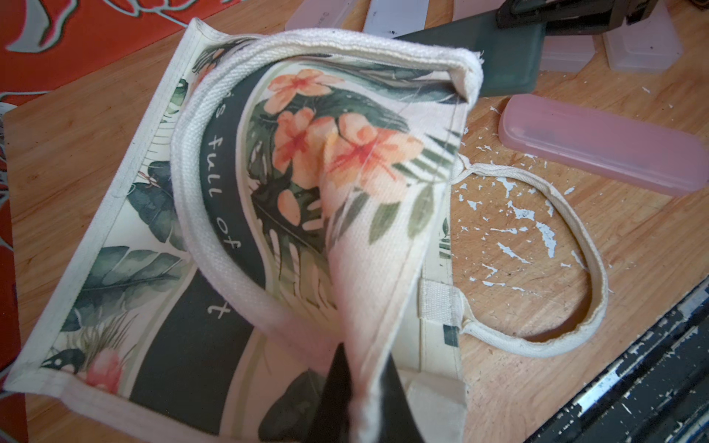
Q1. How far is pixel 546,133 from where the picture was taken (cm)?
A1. 30.2 centimetres

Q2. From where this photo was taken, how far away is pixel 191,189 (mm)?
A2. 181 millimetres

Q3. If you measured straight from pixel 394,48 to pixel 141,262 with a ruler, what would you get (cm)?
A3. 24.9 centimetres

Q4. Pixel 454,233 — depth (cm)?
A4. 28.5 centimetres

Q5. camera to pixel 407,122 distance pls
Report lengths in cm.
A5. 11.5 centimetres

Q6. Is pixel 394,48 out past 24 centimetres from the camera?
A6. Nope

